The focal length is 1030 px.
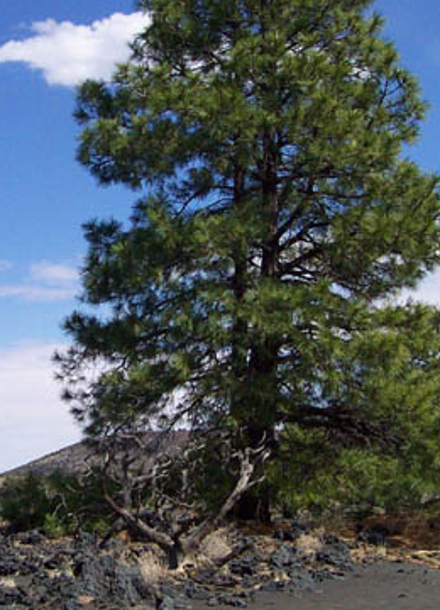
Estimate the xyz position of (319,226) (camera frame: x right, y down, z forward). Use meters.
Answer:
(1.54, -1.23, 16.18)

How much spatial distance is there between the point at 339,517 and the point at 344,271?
3970 millimetres

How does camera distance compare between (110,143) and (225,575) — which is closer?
(225,575)

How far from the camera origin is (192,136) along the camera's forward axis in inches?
599

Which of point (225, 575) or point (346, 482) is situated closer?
point (225, 575)

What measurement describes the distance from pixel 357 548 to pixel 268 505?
2063mm

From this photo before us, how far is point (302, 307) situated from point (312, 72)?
352 centimetres

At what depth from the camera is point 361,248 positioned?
49.3 feet

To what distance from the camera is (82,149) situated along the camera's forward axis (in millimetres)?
15842

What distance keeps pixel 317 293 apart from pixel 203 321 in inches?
65.0

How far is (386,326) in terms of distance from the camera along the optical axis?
1503cm

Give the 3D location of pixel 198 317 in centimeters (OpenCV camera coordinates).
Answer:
(-30, 18, 1455)

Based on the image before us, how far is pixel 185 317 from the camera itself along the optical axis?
14174 mm

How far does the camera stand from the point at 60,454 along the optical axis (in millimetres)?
39614

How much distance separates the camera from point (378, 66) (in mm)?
16075

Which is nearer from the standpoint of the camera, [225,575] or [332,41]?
[225,575]

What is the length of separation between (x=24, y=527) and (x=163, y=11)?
8485mm

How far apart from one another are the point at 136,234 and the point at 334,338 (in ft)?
10.7

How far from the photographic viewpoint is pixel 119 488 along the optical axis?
15.7 meters

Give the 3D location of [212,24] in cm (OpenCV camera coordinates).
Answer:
(-13, -444, 1638)

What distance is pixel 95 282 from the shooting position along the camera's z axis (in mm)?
15505
